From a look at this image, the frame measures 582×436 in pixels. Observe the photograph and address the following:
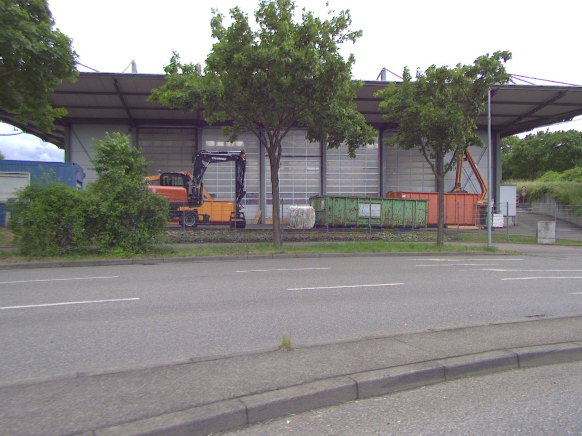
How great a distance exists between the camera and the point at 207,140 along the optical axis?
1292 inches

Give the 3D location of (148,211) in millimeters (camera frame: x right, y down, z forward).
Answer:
(-5142, -237, 14719)

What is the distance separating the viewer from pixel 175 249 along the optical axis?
14.9 m

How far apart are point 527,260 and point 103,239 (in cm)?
1434

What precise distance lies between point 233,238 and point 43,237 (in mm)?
9044

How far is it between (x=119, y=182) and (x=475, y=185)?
31.7 metres

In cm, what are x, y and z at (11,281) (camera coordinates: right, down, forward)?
(-596, 130, 844)

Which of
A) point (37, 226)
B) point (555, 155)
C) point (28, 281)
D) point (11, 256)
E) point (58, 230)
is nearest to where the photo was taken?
point (28, 281)

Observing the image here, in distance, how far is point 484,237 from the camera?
20.2 metres

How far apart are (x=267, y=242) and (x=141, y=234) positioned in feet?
16.6

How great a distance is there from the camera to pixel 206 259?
1388cm

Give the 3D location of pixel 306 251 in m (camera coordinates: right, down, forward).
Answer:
(0.57, 1.22, 16.16)

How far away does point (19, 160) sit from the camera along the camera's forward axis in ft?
60.1

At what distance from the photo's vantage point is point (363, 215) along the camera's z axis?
24.4 metres

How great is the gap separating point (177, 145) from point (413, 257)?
2268cm

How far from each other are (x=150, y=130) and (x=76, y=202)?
797 inches

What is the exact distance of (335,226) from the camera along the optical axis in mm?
23559

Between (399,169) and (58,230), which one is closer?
(58,230)

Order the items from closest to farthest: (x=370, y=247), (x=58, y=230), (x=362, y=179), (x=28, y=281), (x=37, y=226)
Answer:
(x=28, y=281) → (x=37, y=226) → (x=58, y=230) → (x=370, y=247) → (x=362, y=179)

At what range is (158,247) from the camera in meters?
14.8

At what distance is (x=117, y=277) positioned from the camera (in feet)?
29.9

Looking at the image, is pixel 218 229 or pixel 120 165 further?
pixel 218 229

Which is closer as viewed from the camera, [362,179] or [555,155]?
[362,179]
